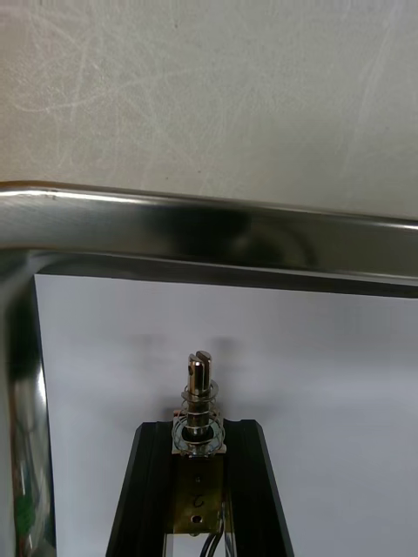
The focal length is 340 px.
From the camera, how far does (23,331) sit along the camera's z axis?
9.6 cm

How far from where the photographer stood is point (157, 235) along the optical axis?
66 mm

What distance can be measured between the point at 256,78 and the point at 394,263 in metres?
0.055

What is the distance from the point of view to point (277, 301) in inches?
3.91

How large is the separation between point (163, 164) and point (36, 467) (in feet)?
0.344

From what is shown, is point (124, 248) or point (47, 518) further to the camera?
point (47, 518)

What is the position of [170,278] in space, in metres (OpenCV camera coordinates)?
(-0.009, 0.002, 0.096)

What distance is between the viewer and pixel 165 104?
85 millimetres

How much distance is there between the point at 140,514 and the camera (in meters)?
0.070

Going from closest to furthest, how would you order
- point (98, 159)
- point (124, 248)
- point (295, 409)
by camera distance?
point (124, 248) < point (98, 159) < point (295, 409)

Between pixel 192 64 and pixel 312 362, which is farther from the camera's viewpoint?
pixel 312 362

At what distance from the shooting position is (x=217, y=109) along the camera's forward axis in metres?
0.086

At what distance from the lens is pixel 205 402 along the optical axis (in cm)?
9.0

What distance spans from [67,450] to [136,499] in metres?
0.049

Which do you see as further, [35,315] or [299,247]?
[35,315]

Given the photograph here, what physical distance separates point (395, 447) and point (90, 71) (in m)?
0.148

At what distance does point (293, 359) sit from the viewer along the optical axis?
10.5 cm

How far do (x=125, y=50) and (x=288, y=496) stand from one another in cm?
14.8

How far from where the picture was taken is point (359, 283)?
9.8cm

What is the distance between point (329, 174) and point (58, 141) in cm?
7.1

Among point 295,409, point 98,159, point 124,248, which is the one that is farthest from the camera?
point 295,409

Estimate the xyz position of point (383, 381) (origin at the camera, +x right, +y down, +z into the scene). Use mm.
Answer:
(58, 36, 108)

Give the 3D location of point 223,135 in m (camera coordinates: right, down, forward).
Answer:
(0.006, -0.035, 0.088)
